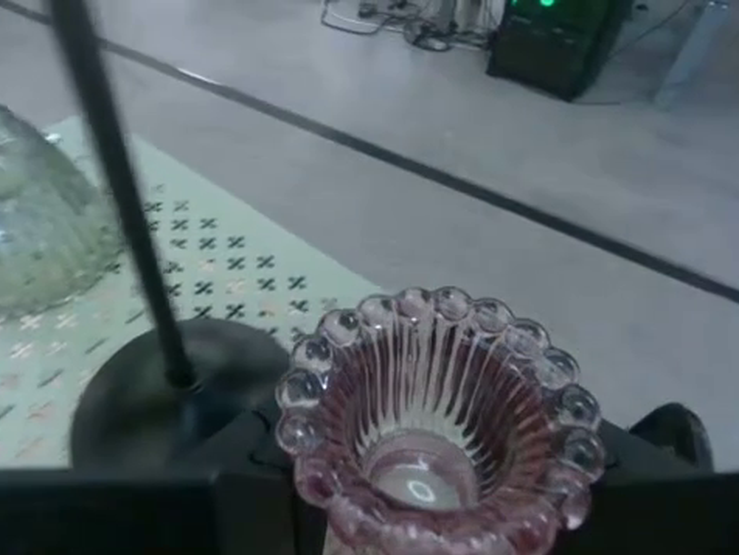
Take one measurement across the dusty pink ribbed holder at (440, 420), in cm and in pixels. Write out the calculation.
Real span ≈ 4.3 cm
Opposite edges: (278, 423), (598, 423)
Span in the image = 598 − 278 = 320 px
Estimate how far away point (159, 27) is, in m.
2.296
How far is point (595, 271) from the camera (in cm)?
123.6
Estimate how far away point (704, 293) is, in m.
1.222
